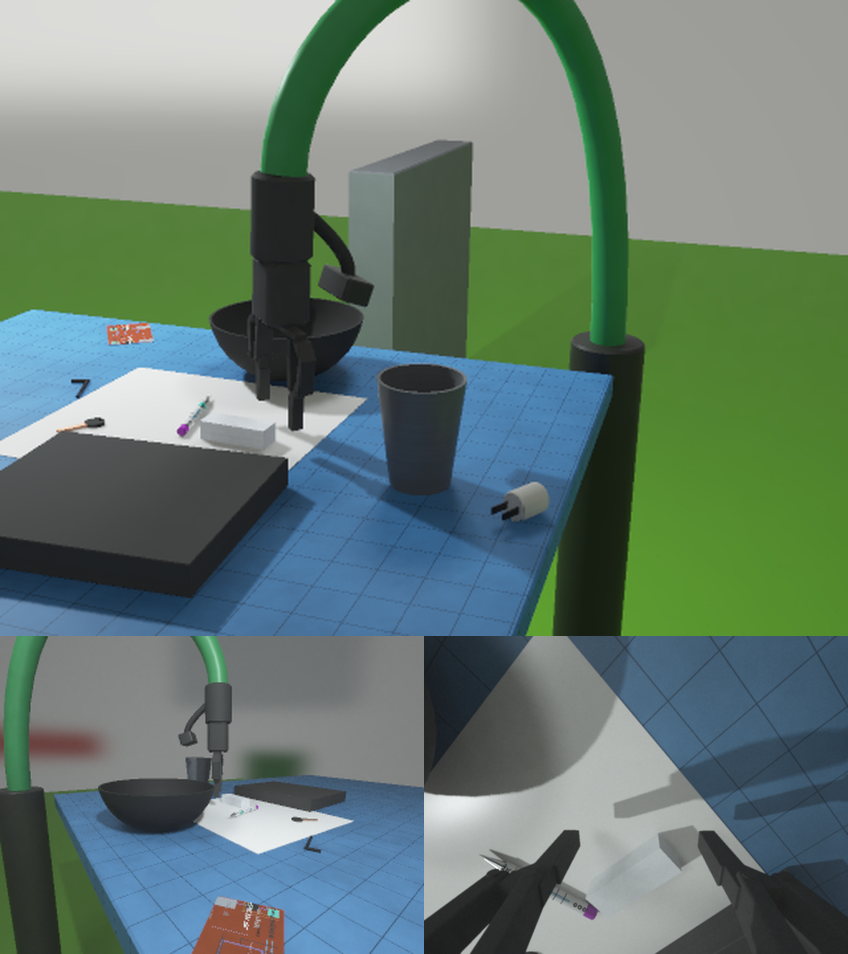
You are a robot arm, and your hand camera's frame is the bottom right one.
Query: The spot at (798, 656) and the spot at (784, 800): which is further from the camera?
Result: The spot at (784, 800)
Query: Measure how far the pen at (556, 894) and the spot at (798, 656) are from each other. (Unit: mm)
Result: 222 mm
Query: Estimate how far from the lens the pen at (556, 894) is. (Unit: mm)
Result: 159 mm
Query: Range to the spot at (846, 910) in mm?
Result: 164 mm
Query: Of the two, the spot at (564, 821) and the spot at (605, 736), which one is farther back?
Result: The spot at (564, 821)
Query: How far off is the spot at (612, 784) from whoever took this picture in mm?
Result: 135 mm
Query: Looking at this photo, what's the depth of the spot at (462, 811) in mm?
Result: 146 mm
Query: Distance from the spot at (784, 800) to the spot at (564, 821) in mm?
Result: 154 mm
